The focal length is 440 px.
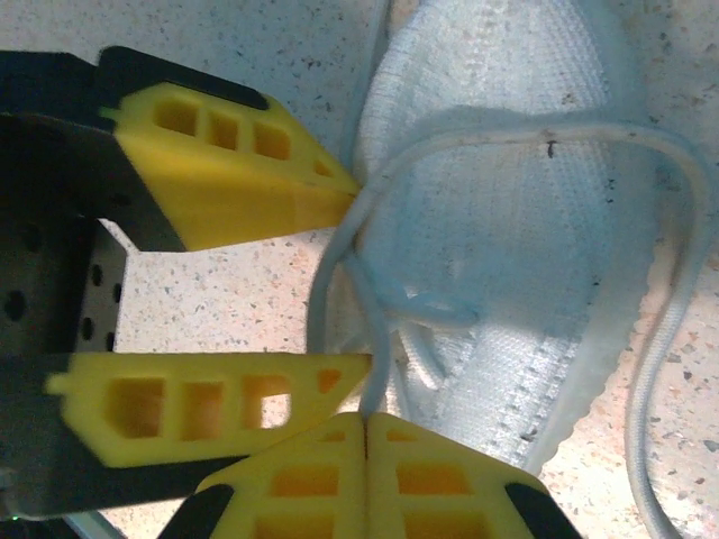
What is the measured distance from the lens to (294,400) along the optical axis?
0.298 ft

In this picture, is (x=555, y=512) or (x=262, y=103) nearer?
(x=555, y=512)

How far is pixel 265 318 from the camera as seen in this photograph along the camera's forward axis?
205mm

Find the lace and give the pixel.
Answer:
[373, 387]

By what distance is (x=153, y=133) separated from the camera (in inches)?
3.95

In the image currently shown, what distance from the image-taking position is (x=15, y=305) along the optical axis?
0.094 meters

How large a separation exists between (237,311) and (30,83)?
0.437 feet

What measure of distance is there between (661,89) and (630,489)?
11.9cm

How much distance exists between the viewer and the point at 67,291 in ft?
0.369

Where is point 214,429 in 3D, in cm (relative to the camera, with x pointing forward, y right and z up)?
(8.6, -2.9, -3.1)

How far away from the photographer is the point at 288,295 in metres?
0.196

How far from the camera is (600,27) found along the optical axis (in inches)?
4.05

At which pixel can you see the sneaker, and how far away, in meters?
[528, 225], 0.114 meters

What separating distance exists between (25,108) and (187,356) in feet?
0.207

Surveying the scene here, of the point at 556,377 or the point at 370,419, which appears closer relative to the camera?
the point at 370,419

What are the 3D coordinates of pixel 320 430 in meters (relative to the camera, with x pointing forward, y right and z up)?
(0.081, -0.007, -0.029)

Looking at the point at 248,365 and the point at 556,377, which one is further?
the point at 556,377

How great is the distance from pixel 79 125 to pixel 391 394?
97 millimetres

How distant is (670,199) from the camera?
0.121 meters
